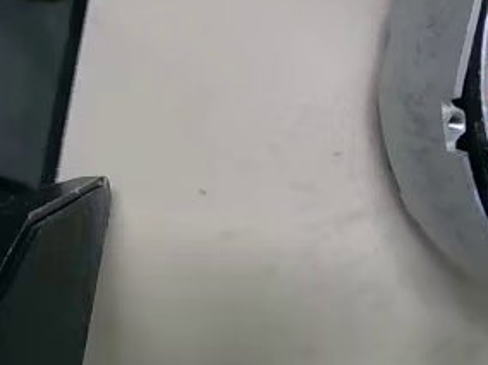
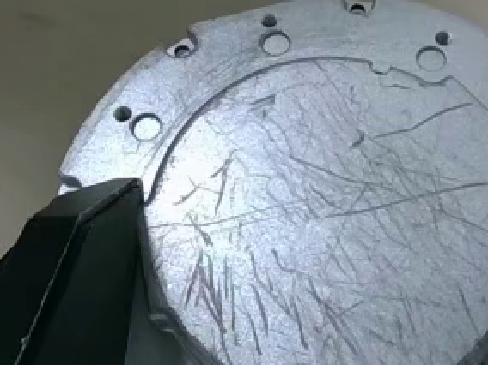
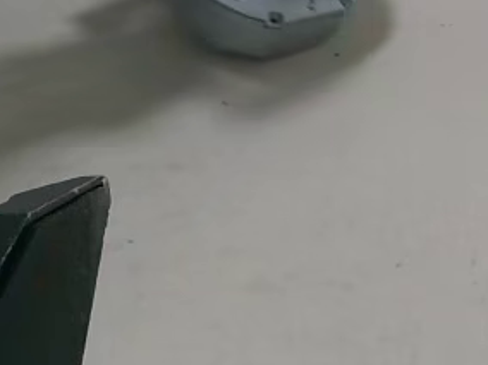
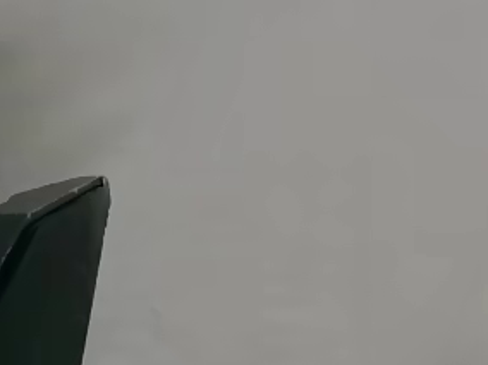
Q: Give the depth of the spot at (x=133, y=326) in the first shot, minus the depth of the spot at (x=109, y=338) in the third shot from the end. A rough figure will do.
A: 3cm
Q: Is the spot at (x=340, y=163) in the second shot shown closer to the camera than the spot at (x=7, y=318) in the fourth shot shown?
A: nope
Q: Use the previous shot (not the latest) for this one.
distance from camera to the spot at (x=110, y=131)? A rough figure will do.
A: 25cm
